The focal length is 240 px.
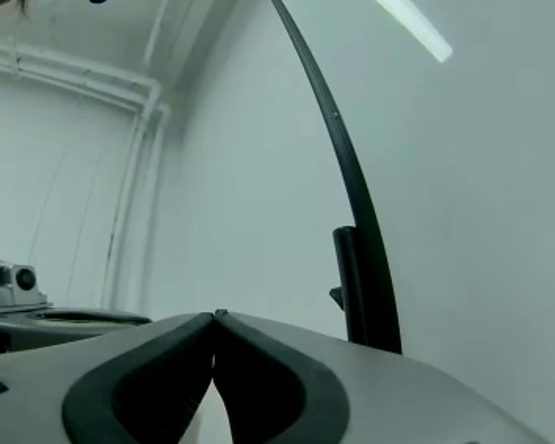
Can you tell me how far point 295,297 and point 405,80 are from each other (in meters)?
0.554

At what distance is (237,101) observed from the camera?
105.7 centimetres

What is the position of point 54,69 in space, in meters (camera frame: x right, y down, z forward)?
(-1.525, -1.066, 0.978)

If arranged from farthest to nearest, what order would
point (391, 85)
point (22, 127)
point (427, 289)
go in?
point (22, 127) > point (391, 85) > point (427, 289)

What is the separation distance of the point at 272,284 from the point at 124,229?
110.1 centimetres

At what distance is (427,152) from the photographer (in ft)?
0.473

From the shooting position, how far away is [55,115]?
1.121 meters

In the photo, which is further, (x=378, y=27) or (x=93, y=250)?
(x=93, y=250)

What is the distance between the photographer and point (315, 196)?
2.019ft

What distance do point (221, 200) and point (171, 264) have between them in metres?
0.687

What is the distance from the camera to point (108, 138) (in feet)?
4.458

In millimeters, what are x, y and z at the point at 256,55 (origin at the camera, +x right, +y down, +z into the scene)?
(-67, -781, 963)

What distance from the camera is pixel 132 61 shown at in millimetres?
1477

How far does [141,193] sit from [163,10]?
52.52 inches

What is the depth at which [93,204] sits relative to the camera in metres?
1.191

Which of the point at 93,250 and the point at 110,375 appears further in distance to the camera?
the point at 93,250

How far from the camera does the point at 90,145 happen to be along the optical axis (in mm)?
1255

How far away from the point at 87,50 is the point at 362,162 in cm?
240.8

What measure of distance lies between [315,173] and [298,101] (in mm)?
268

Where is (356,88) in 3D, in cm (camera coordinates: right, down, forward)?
(7.4, -11.3, 19.1)

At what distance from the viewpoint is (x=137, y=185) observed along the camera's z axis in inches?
55.50

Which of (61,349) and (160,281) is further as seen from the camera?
(160,281)

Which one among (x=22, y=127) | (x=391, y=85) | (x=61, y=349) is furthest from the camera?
(x=22, y=127)
